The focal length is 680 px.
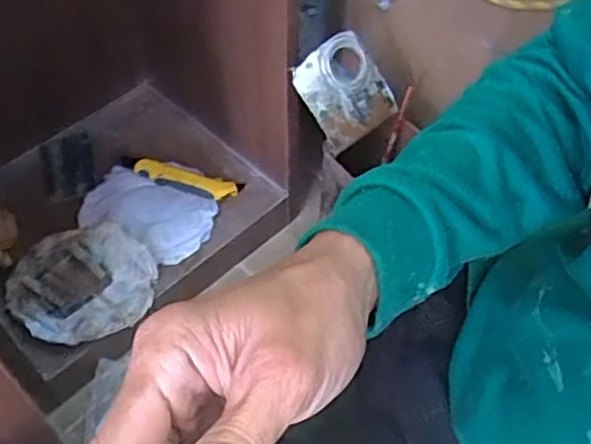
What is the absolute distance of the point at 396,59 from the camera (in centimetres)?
90.2

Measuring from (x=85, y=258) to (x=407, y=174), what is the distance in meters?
0.644

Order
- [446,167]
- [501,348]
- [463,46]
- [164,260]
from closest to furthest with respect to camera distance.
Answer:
[446,167] < [501,348] < [463,46] < [164,260]

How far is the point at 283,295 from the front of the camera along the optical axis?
24.3 cm

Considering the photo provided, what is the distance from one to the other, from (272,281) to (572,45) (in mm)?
230

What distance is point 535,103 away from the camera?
35.7cm

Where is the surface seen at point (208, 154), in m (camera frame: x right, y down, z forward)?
(-0.128, -0.100, 1.005)

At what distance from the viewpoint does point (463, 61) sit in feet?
2.664

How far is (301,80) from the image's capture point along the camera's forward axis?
2.495 feet

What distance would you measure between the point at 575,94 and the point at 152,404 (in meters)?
0.280

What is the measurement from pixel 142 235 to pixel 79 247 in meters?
0.081

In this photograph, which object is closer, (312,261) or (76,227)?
(312,261)

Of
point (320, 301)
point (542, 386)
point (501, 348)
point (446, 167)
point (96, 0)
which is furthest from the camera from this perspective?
point (96, 0)

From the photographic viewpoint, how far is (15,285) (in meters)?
0.841

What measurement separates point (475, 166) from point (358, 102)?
474 millimetres

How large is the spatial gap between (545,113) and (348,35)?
0.455m

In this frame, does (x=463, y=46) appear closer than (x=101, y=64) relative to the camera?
Yes

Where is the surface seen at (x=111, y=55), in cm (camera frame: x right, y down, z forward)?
(-28.6, -25.9, 106.2)

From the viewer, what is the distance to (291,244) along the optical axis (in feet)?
3.383

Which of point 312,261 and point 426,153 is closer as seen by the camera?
point 312,261

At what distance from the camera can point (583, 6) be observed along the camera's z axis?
0.377 m

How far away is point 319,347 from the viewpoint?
233 millimetres

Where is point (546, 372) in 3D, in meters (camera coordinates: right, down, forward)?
(0.141, 0.084, 0.378)
